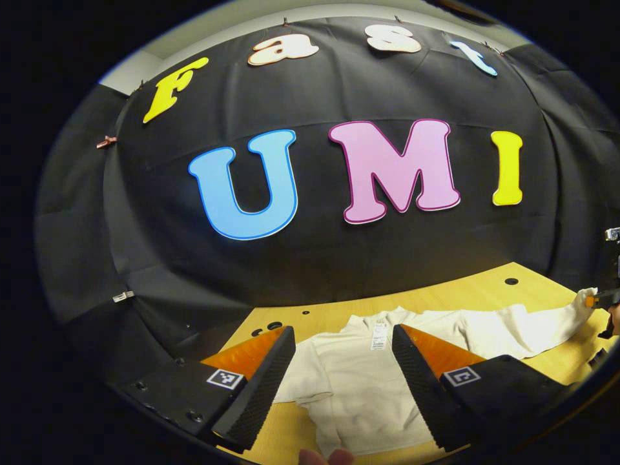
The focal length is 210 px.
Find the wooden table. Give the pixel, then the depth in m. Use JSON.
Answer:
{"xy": [484, 284], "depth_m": 0.504}

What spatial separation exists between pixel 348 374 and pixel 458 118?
848mm

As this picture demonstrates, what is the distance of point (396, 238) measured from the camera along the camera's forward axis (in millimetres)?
567

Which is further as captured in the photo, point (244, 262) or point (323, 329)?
point (244, 262)

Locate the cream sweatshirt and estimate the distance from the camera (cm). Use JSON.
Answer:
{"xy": [354, 381], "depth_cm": 31.1}

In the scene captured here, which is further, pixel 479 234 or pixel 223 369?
pixel 479 234

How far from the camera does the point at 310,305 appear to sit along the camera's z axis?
27.83 inches

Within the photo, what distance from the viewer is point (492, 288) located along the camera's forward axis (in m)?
0.462

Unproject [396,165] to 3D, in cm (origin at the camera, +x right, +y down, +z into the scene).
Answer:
(22.9, -20.9, 49.7)

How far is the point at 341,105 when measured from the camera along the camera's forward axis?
1.552ft

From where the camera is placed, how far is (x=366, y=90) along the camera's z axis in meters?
0.448

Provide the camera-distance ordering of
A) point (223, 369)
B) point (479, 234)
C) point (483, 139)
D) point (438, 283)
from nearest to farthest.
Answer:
point (223, 369) → point (483, 139) → point (479, 234) → point (438, 283)

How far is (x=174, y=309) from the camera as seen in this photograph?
2.077 ft

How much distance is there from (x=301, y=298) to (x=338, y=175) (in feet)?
1.559

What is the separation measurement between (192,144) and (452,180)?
2.630 ft

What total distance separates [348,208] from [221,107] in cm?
53.8

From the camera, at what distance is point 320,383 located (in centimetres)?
32.5

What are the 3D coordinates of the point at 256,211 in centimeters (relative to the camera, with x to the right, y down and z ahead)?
(-15.0, -6.6, 56.3)

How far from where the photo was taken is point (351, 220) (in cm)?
55.4
